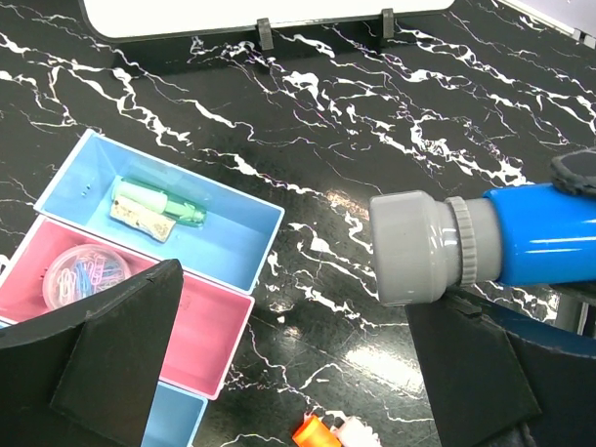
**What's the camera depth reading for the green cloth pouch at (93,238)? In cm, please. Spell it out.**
Not in this picture.

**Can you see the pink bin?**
Yep.

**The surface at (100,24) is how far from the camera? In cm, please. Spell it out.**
Thirty-six centimetres.

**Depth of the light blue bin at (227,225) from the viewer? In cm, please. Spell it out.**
Thirty-six centimetres.

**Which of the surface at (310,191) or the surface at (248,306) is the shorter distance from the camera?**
The surface at (248,306).

